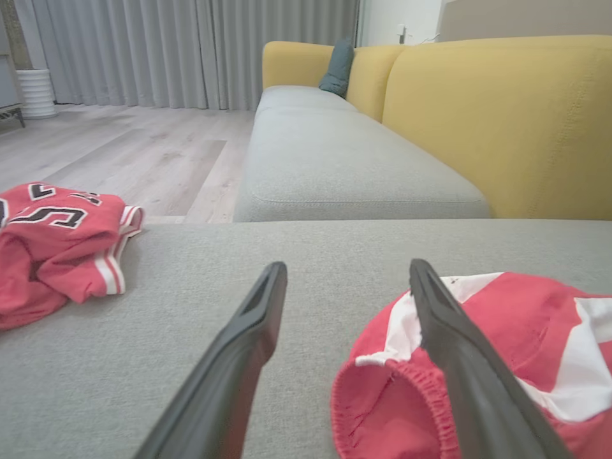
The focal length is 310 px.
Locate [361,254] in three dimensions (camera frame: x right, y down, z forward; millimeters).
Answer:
(64, 29, 351)

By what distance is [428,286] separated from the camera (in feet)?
0.286

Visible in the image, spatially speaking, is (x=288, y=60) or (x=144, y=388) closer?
(x=144, y=388)

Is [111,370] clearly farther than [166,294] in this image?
No

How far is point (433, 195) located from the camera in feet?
2.098

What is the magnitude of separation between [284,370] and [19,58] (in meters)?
3.598

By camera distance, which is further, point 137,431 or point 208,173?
point 208,173

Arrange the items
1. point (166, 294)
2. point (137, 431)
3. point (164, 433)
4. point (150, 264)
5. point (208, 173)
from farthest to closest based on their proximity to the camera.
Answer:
point (208, 173)
point (150, 264)
point (166, 294)
point (137, 431)
point (164, 433)

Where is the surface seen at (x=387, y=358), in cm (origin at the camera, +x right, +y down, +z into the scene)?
(4.9, 7.9, 18.1)

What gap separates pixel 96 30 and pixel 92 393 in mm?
4012

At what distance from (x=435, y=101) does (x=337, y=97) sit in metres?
1.184

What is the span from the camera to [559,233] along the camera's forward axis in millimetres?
414

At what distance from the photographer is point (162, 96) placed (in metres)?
3.473

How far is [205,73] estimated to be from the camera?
134.20 inches

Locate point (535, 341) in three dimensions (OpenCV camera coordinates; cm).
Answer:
(15.0, 7.3, 18.2)

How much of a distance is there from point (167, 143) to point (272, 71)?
3.464ft

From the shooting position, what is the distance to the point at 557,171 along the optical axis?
1.853ft

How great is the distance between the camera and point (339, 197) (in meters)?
0.614

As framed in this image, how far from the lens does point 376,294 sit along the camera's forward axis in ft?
0.940

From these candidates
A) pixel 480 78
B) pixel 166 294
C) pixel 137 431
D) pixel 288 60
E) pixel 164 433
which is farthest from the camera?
pixel 288 60

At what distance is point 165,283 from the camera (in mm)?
312

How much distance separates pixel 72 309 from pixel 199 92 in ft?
11.997

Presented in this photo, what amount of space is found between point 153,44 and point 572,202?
3.779 metres
